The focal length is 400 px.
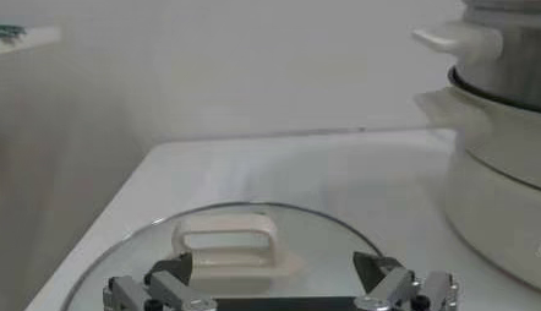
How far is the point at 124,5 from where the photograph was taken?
2.043ft

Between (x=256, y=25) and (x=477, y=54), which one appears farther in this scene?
(x=256, y=25)

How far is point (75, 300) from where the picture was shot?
341 millimetres

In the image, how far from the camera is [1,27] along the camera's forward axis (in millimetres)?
452

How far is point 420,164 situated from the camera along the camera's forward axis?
1.824ft

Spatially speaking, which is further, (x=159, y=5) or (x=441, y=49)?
(x=159, y=5)

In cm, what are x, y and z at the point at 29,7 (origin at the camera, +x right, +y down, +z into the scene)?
(-38.5, -23.5, 62.7)

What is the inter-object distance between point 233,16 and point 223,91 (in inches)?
4.70

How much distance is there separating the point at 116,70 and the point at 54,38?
0.468ft

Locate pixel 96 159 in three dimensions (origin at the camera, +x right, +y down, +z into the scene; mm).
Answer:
(-322, 8, 726)

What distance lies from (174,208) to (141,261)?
0.102 meters

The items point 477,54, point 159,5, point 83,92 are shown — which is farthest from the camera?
point 83,92

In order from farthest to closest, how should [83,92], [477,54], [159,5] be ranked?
[83,92] > [159,5] > [477,54]

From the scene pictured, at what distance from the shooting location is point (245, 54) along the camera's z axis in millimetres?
647

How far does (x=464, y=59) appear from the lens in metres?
0.313

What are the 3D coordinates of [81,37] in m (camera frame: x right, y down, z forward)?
(-0.308, -0.192, 0.643)

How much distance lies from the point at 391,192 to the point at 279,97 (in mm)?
265

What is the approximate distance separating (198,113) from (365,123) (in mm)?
283

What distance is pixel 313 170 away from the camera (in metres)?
0.559

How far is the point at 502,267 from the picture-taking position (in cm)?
33.9

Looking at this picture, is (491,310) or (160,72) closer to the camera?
(491,310)

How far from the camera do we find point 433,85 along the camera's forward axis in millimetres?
657

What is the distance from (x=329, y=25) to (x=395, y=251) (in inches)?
14.87
